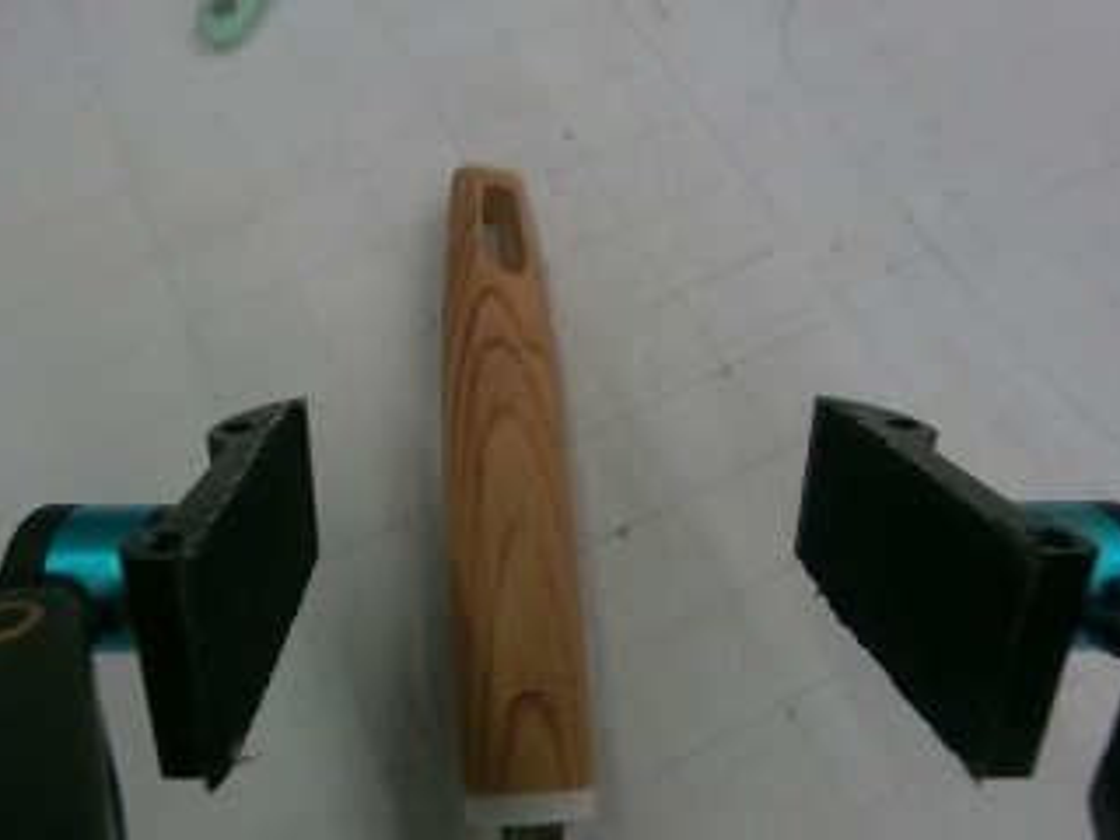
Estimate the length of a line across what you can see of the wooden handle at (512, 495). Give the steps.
Real size ≈ 2.1 cm
Endpoints: (444, 499), (570, 492)
Apparent size = sqrt((570 - 444)^2 + (499 - 492)^2) = 126 px
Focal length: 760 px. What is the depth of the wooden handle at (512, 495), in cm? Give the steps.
Depth = focal length * real size / apparent size = 760 * 2.1 / 126 = 12.7 cm
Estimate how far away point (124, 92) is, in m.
0.183
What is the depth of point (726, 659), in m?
0.134
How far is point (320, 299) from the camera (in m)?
0.161
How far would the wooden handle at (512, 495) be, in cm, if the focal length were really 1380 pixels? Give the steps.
Depth = focal length * real size / apparent size = 1380 * 2.1 / 126 = 23.0 cm
